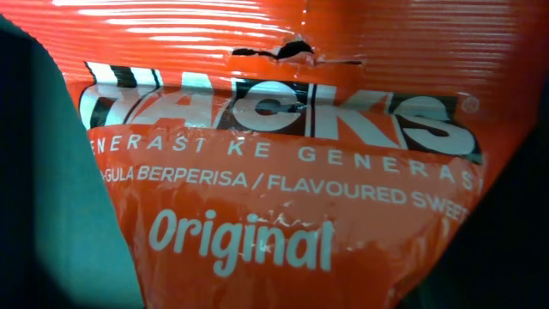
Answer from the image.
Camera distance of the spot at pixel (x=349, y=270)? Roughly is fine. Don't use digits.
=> Six centimetres.
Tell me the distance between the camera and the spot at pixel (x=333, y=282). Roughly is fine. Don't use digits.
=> Six centimetres.
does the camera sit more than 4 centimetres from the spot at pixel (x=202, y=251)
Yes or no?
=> Yes.
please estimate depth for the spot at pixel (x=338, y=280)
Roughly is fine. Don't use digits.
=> Six centimetres.
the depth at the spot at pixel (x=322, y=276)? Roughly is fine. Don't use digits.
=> Six centimetres.
